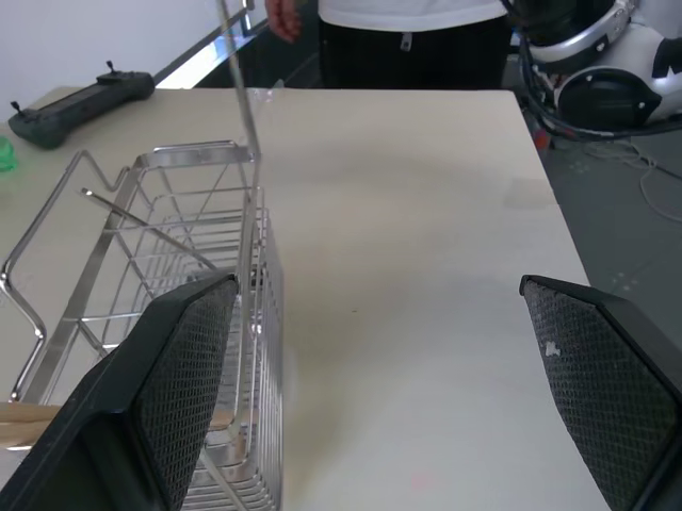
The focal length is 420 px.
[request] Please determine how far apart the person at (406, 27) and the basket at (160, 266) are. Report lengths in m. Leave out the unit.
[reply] 0.601
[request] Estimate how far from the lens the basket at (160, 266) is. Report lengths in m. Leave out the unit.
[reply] 0.369
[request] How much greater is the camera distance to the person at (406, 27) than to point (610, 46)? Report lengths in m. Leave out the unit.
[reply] 0.427
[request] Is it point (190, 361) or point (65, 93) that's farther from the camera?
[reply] point (65, 93)
